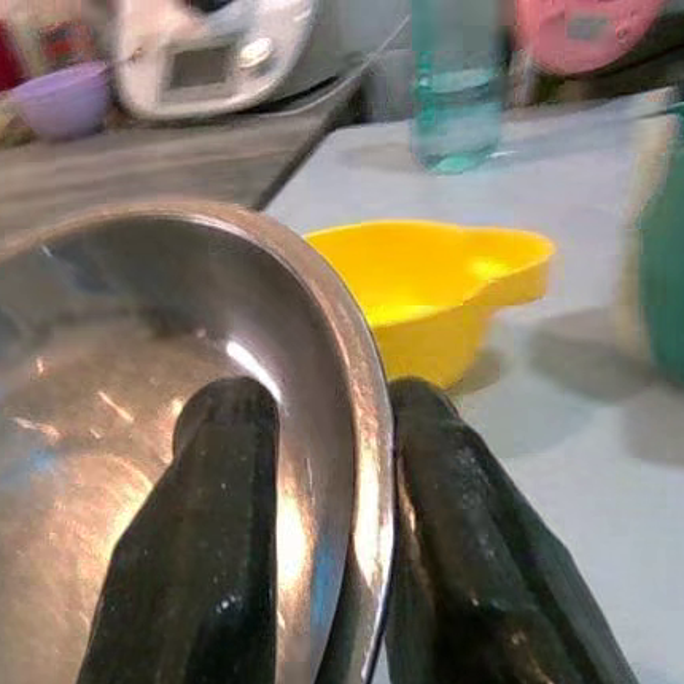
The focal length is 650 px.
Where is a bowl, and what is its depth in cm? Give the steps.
Location: (62, 104)
Edge pixels: (25, 118), (109, 90)
Apparent size = √((109 − 25)² + (118 − 90)²) = 89 px
True size ≈ 12.2 cm
Depth = focal length × true size / apparent size = 650 × 12.2 / 89 = 89.1 cm
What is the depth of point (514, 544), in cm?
6.4
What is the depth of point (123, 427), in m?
0.16
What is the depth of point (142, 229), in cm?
15.0
